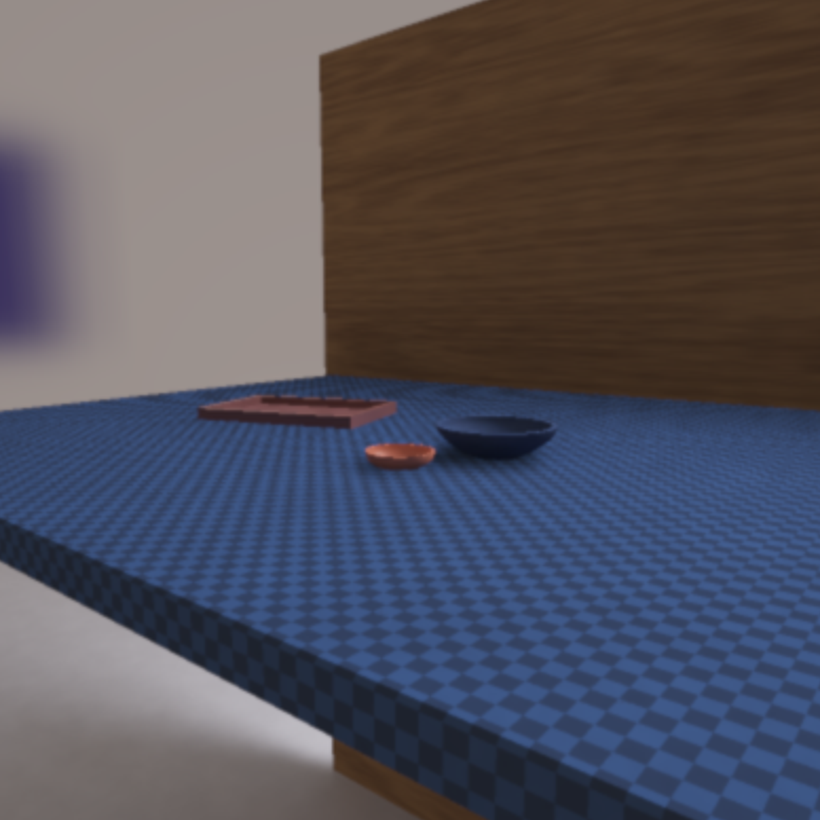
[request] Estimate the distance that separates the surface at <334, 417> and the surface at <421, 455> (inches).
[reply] 8.6 inches
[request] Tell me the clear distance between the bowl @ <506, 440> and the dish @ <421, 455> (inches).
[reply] 0.7 inches
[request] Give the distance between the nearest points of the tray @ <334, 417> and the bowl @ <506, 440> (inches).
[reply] 5.4 inches
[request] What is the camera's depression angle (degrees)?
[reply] 8 degrees
